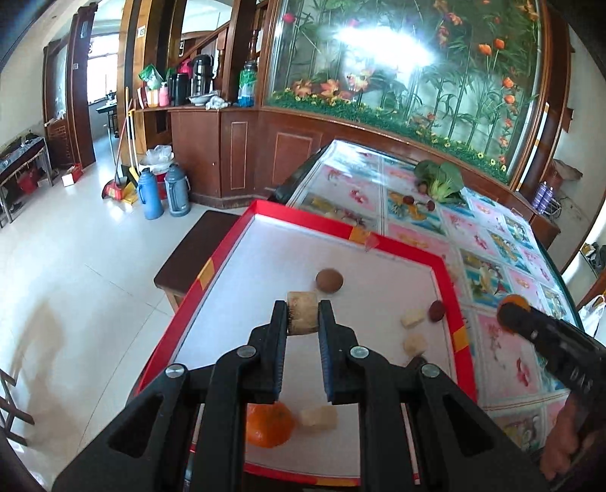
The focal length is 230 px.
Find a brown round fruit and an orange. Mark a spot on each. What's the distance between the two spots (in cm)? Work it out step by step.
Brown round fruit: pixel (329, 281), depth ≈ 21.9 cm
Orange: pixel (270, 424), depth ≈ 10.6 cm
Gap in the image plane ≈ 8.4 cm
Depth gap = 21.9 - 10.6 = 11.3 cm
Total distance = √(gap in the image plane² + depth gap²) = √(8.4² + 11.3²) = 14.1 cm
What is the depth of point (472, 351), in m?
0.199
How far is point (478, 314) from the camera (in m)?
0.243
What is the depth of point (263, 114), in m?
1.240
